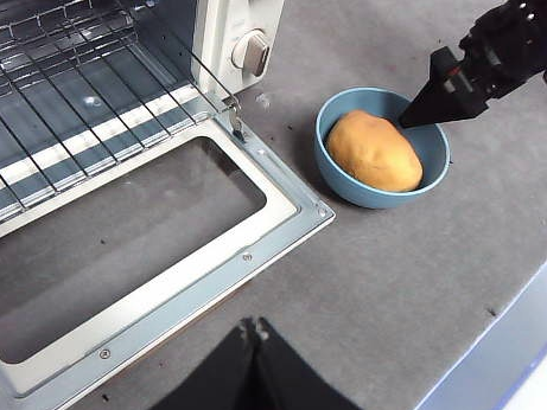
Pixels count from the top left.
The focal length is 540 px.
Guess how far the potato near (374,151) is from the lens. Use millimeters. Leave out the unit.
467
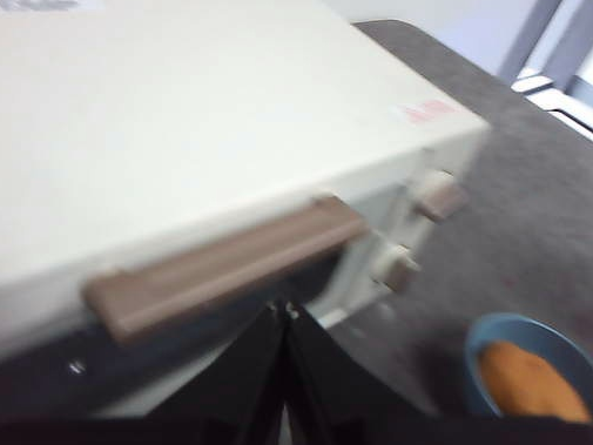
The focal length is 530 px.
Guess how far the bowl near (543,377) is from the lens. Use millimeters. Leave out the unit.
414
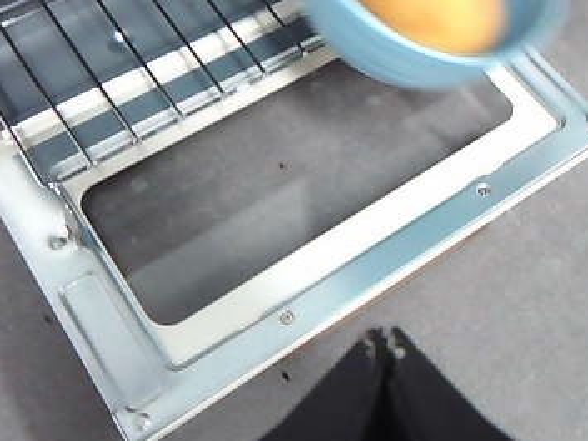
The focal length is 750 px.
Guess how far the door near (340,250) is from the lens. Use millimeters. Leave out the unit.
374
